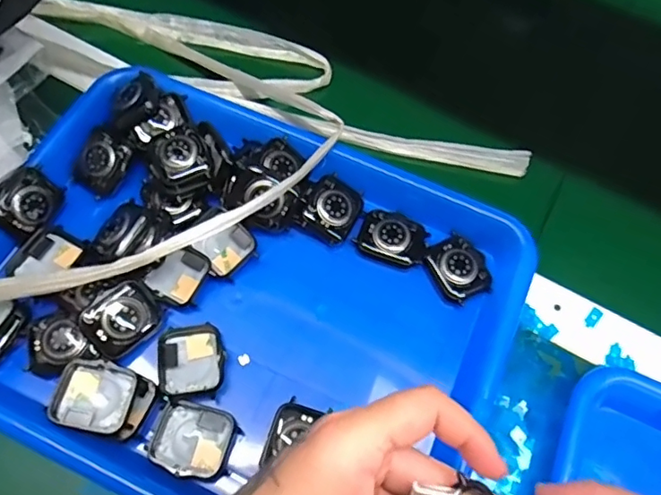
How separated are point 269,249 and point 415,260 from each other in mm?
99

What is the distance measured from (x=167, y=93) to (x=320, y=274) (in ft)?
0.544

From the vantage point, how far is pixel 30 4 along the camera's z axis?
1.044 ft

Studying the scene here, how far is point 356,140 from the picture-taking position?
1.338 ft

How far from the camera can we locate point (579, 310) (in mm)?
368

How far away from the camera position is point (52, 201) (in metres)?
0.363

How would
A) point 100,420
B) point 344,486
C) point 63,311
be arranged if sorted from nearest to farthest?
point 344,486
point 100,420
point 63,311

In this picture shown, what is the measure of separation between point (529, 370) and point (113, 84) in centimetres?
34.7

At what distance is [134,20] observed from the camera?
0.448m

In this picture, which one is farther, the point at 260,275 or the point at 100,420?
the point at 260,275

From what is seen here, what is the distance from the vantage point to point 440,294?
360mm

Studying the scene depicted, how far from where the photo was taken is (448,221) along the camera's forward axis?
381 mm

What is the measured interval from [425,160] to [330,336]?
0.158m

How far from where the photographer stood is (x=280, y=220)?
0.363 m

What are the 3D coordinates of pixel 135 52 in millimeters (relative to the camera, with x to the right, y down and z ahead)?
(-173, -174, 483)

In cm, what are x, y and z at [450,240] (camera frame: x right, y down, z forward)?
(8.2, -0.5, 37.1)

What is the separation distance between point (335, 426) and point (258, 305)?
14.3 centimetres

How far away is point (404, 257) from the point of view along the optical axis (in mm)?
367

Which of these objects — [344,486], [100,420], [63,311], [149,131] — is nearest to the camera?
[344,486]

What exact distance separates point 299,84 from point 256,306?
0.618 feet

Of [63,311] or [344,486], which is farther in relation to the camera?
[63,311]

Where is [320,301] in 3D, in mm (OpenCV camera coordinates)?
(-7, 35, 353)

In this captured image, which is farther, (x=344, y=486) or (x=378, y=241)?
(x=378, y=241)
